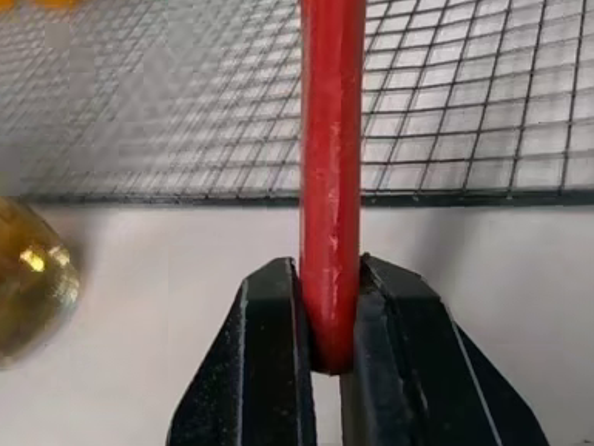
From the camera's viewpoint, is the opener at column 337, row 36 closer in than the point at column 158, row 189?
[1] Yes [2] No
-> [1] Yes
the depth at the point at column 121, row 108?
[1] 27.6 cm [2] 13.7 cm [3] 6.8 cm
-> [1] 27.6 cm
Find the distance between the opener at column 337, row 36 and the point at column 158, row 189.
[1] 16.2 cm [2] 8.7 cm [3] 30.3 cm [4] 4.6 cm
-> [1] 16.2 cm
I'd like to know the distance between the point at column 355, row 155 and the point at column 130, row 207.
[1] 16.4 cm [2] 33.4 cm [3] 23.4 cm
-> [1] 16.4 cm
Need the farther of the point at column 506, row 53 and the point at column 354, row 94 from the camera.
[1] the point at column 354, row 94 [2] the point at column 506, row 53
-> [2] the point at column 506, row 53
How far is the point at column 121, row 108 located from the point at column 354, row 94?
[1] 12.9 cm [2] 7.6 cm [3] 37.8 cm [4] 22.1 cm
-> [4] 22.1 cm
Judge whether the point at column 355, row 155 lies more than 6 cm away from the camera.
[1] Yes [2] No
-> [1] Yes
